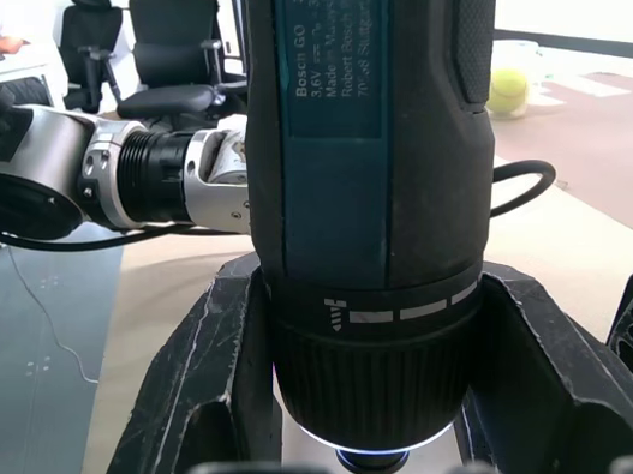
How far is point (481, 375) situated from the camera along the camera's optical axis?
0.270 feet

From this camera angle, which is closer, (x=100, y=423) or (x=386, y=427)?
(x=386, y=427)

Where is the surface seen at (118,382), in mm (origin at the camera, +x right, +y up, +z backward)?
(-112, -82, -272)

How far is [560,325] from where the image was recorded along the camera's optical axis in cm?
6.5

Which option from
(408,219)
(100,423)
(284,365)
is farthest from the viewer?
(100,423)

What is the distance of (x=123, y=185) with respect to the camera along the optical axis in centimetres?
27.2

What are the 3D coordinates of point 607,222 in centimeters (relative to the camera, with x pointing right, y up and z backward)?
(23.8, 1.2, -37.2)

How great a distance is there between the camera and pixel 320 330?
72mm

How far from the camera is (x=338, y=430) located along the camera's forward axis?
0.083 metres

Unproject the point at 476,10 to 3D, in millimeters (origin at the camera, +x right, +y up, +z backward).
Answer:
(21, 30, -59)

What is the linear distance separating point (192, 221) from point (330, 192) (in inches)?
9.41

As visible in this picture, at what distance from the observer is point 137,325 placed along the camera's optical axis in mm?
315

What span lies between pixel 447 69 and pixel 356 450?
0.214 feet

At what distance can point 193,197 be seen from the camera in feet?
0.898

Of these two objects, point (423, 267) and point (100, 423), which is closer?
point (423, 267)

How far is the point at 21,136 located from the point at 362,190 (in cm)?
25.9

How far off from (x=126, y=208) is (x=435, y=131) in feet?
0.825

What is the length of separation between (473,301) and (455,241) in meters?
0.014

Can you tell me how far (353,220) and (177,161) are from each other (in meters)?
0.229

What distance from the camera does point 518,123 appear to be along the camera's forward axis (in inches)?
24.43

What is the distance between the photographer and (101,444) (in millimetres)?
236

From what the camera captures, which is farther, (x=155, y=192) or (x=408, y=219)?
(x=155, y=192)

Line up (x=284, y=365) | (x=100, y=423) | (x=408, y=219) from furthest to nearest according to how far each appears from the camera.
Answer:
(x=100, y=423), (x=284, y=365), (x=408, y=219)
